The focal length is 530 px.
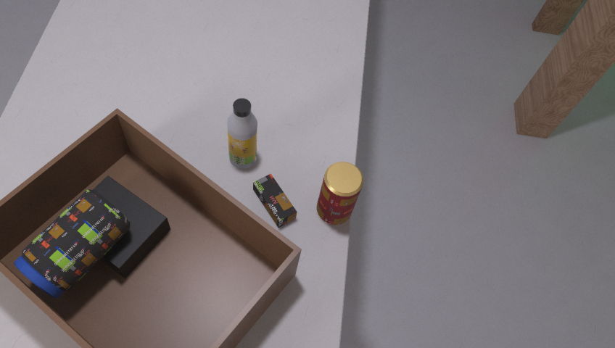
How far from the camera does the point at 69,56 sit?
1097 millimetres

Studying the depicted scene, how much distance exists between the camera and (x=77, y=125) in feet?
3.33

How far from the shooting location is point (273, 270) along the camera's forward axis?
0.91m

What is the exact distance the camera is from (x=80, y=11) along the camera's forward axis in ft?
3.80

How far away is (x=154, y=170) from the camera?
98.2cm

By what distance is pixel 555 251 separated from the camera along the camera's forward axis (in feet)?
5.92

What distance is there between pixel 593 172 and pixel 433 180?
2.062ft

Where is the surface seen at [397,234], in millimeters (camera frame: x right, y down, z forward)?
(303, 203, 1777)

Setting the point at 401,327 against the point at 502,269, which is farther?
the point at 502,269

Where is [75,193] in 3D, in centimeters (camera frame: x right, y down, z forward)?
(-41.0, 3.5, 93.5)

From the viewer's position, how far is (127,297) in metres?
0.86

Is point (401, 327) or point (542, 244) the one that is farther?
point (542, 244)

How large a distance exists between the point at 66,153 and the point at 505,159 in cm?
159.0

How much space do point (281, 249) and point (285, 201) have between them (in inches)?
4.94

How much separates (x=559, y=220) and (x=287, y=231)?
1302 mm

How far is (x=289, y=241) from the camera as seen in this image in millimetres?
813

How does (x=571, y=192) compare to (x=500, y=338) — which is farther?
(x=571, y=192)

